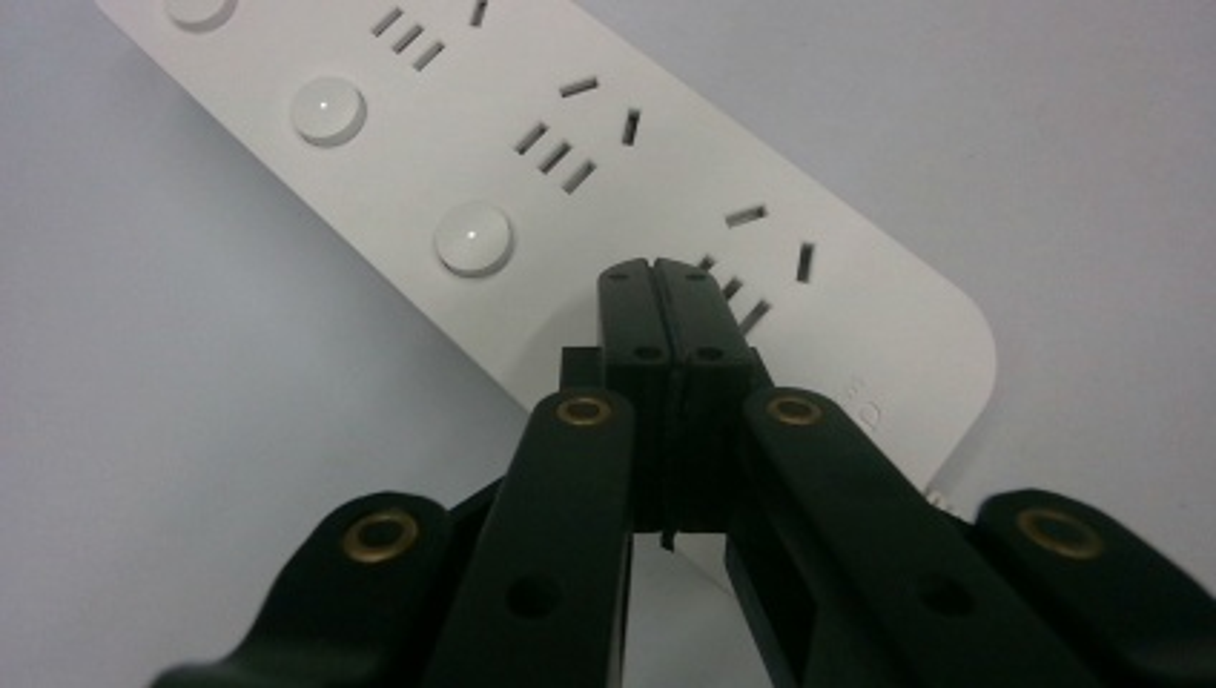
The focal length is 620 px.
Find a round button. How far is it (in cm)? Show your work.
Position in the image: (474, 239)
Edges: (434, 240), (511, 240)
Apparent size = 511 - 434 = 77 px
Physical size ≈ 1.4 cm
Depth = focal length · physical size / apparent size = 620 · 1.4 / 77 = 11.3 cm
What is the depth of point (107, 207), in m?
0.160
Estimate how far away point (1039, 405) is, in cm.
13.4
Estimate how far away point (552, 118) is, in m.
0.122
